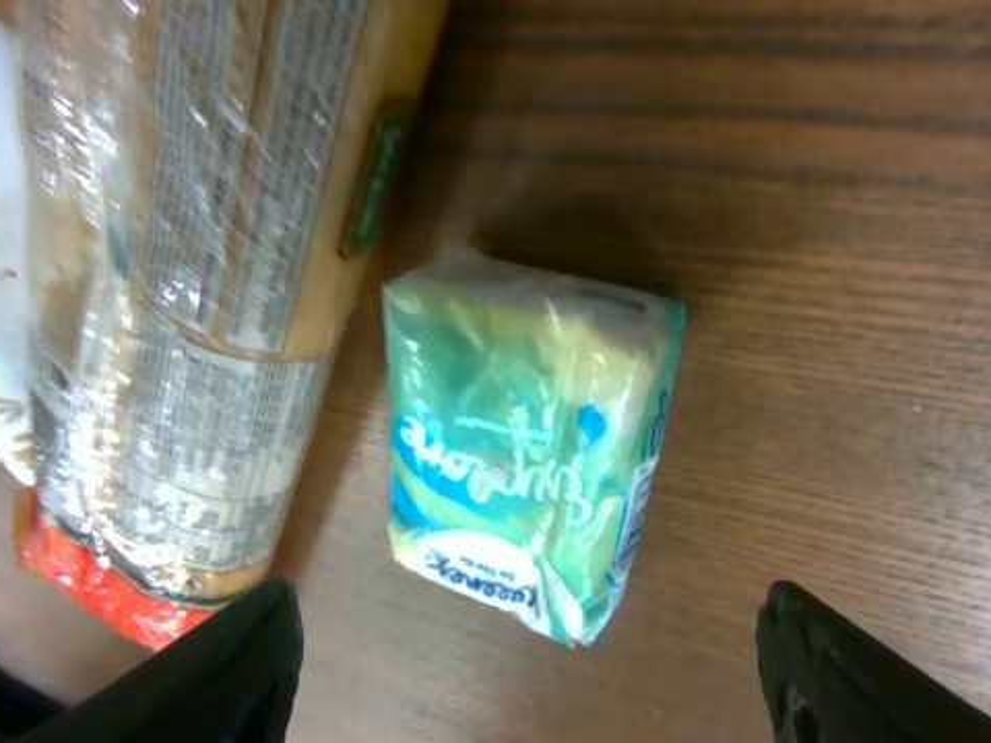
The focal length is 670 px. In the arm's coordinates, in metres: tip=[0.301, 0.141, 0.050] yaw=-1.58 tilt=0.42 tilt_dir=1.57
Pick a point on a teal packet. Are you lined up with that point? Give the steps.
Teal packet: pixel (529, 351)
Going straight down, the gripper lands at: (603, 488)
Error right in the picture ≈ -0.015 m
Error up in the picture ≈ 0.025 m
Picture right, in the arm's axes = (cos(yaw), sin(yaw)) = (cos(-1.58), sin(-1.58)) = (-0.009, -1.000)
Picture up, in the arm's axes = (-sin(yaw), cos(yaw)) = (1.000, -0.009)
Move = error right * picture right + error up * picture up = -0.015 * (-0.009, -1.000) + 0.025 * (1.000, -0.009) = (0.025, 0.015) m
New position = tip + move = (0.301, 0.141) + (0.025, 0.015) = (0.326, 0.156) m
Distance to move = sqrt(0.025^2 + 0.015^2) = 0.029 m
Lined up (within 0.02 m)? 0.029 >= 0.02, so no
